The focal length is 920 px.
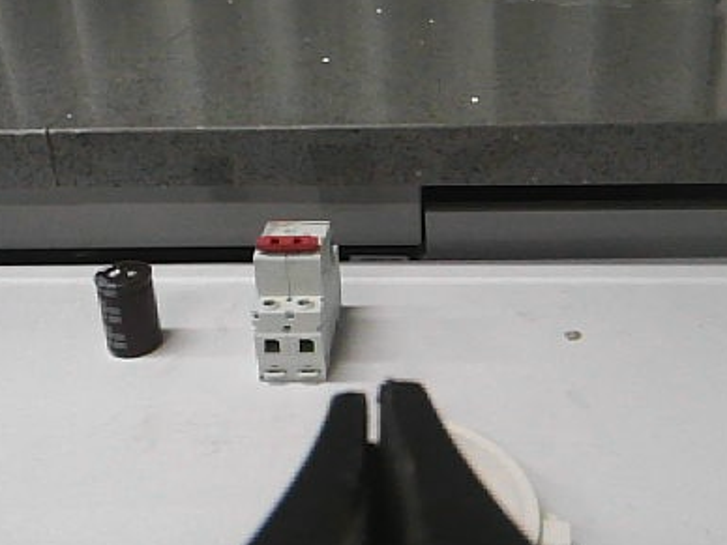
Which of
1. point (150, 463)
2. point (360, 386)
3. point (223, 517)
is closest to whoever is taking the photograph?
point (223, 517)

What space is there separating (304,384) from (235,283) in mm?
126

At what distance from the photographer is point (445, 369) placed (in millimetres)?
486

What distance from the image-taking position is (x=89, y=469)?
0.433 meters

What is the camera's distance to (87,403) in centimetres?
47.8

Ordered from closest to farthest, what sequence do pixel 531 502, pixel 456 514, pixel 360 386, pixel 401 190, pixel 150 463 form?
pixel 456 514
pixel 531 502
pixel 150 463
pixel 360 386
pixel 401 190

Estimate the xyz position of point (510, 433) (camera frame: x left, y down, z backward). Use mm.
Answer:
(-69, 75, -437)

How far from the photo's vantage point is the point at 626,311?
0.528 metres

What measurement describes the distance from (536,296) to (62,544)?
0.291m

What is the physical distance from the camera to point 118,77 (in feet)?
2.214

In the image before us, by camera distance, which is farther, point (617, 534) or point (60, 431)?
point (60, 431)

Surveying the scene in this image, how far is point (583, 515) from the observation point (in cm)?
38.7

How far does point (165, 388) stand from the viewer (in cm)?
48.6

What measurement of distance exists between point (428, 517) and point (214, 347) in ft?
1.455

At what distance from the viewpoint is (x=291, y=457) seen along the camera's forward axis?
430 mm

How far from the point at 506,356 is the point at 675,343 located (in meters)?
0.090

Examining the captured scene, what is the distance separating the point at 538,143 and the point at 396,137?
84 mm

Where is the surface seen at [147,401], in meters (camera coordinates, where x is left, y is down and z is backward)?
(0.110, 0.065, -0.477)

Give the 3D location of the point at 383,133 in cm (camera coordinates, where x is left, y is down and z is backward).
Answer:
(-1.2, -8.3, -54.7)

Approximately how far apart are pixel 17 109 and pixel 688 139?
428mm

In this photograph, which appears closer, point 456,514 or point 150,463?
point 456,514

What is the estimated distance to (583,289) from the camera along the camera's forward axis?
1.813 feet
